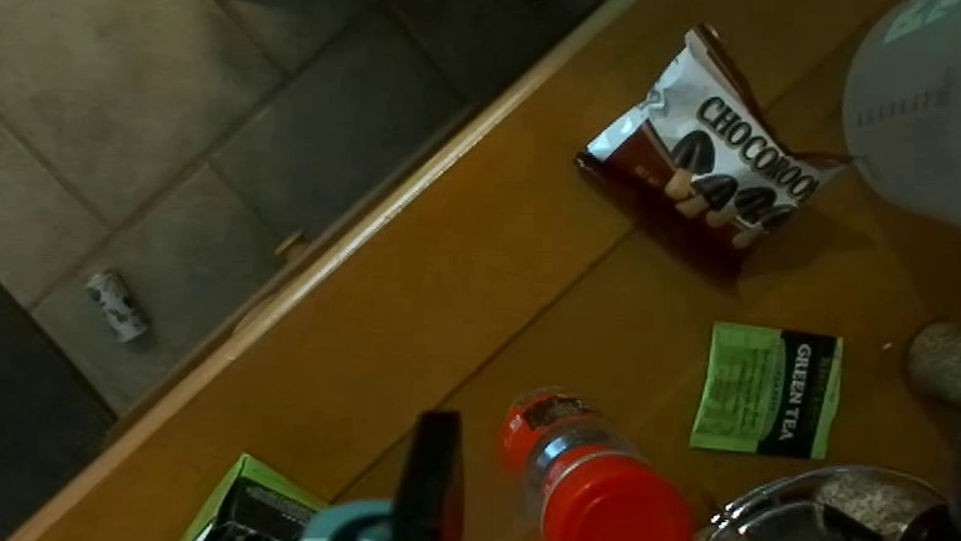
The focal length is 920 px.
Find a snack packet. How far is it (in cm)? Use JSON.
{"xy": [691, 162], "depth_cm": 41.9}
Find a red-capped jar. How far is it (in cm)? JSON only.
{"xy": [609, 507], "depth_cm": 33.2}
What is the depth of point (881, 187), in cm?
45.0
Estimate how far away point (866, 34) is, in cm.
44.7
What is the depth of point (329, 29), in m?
1.254
